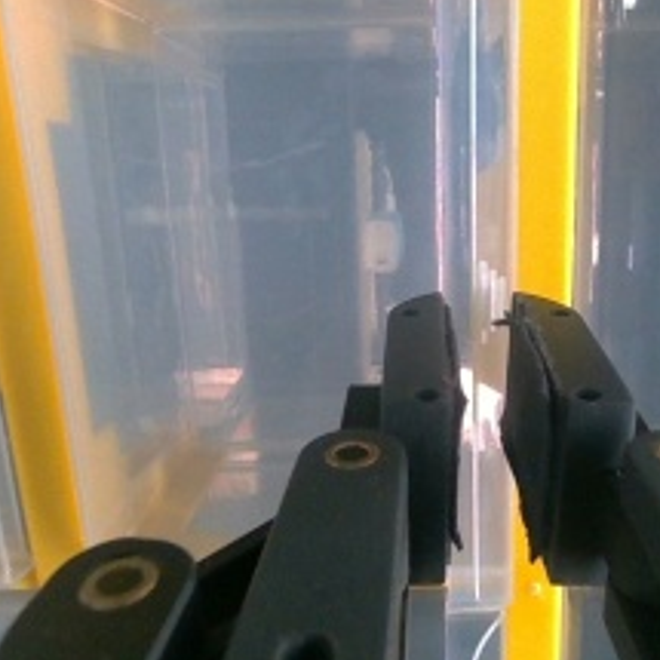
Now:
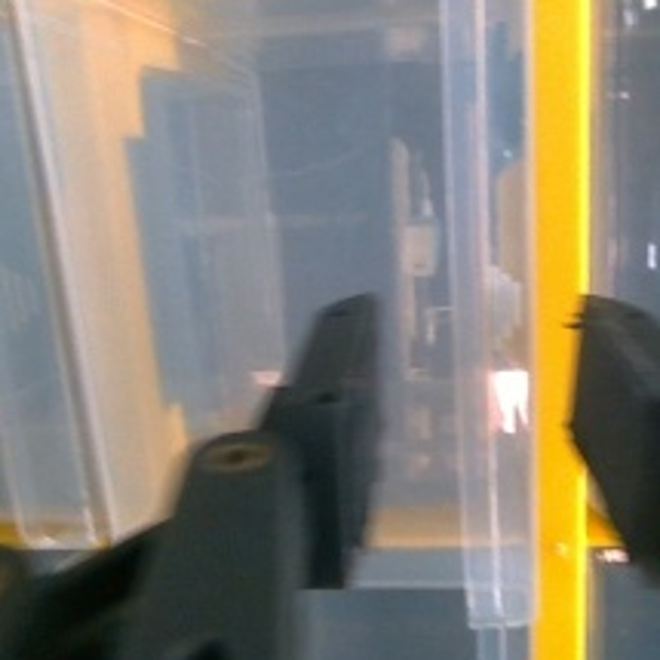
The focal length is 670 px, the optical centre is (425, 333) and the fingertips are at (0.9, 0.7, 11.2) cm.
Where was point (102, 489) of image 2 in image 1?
[22, 519]
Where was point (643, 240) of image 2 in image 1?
[623, 243]
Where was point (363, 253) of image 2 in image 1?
[325, 248]
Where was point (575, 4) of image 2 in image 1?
out of view
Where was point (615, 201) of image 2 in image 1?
[597, 202]
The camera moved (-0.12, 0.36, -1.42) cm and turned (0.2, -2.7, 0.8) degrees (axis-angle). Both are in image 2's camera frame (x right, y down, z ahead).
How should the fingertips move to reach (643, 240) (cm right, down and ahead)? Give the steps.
Same point in image 1: (623, 243)
Lens distortion: small, but the point shifts too little to triangulate reliably
Depth ≈ 20.4 cm
Right of the camera = (x - centre x) · depth / focal length = (643 - 425) · 20.4 / 670 = 6.6 cm
Down from the camera = (y - centre y) · depth / focal length = (240 - 333) · 20.4 / 670 = -2.8 cm
From the fingertips = (right, down, depth) - fingertips = (6.6, -2.8, 20.4) - (0.9, 0.7, 11.2) = (5.7, -3.5, 9.2) cm
Between the fingers? no
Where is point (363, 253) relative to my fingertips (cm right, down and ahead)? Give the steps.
Same point in image 1: (325, 248)
Lens distortion: small
With the camera's turn undone = (325, 248) rotated by (-0.2, 2.7, -0.8) degrees = (356, 252)
Parallax in x = 356 - 363 = -7 px, too small to triangulate
Depth ≈ 19.8 cm
Right of the camera = (x - centre x) · depth / focal length = (363 - 425) · 19.8 / 670 = -1.8 cm
Down from the camera = (y - centre y) · depth / focal length = (253 - 333) · 19.8 / 670 = -2.4 cm
From the fingertips = (right, down, depth) - fingertips = (-1.8, -2.4, 19.8) - (0.9, 0.7, 11.2) = (-2.7, -3.1, 8.6) cm
Between the fingers? no
